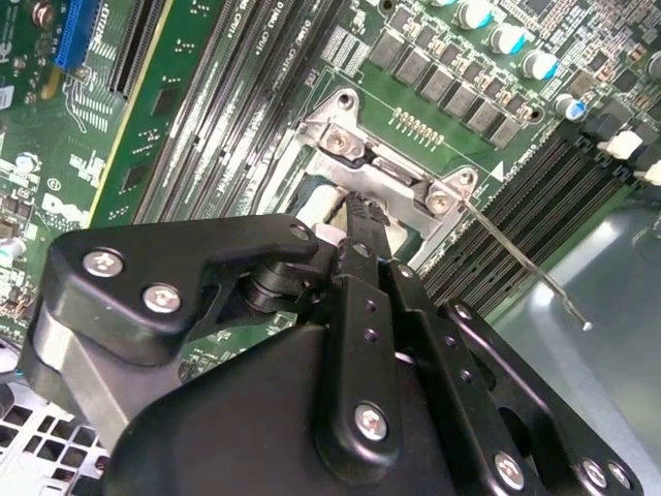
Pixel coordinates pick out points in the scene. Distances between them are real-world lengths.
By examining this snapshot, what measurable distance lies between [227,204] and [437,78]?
9.0 centimetres

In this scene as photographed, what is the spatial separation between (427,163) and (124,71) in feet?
0.360

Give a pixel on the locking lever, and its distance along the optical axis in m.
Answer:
[516,259], 0.178 m

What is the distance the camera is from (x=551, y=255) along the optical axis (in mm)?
178

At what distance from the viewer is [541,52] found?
0.437ft

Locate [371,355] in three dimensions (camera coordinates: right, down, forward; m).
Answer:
(0.008, 0.021, 0.077)

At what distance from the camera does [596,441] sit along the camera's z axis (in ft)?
0.292

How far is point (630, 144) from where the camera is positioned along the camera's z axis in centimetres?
13.5

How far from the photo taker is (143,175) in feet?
0.481

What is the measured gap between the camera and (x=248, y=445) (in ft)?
0.187

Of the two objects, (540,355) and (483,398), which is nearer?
(483,398)

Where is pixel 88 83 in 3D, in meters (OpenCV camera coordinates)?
(-0.084, -0.057, 0.142)

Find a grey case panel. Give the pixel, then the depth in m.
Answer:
(609,311), 0.155 m

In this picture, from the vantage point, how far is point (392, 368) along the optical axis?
7.7 centimetres

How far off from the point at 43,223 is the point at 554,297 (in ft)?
0.733

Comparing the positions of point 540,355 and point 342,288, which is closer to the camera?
point 342,288

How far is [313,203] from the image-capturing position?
158 mm
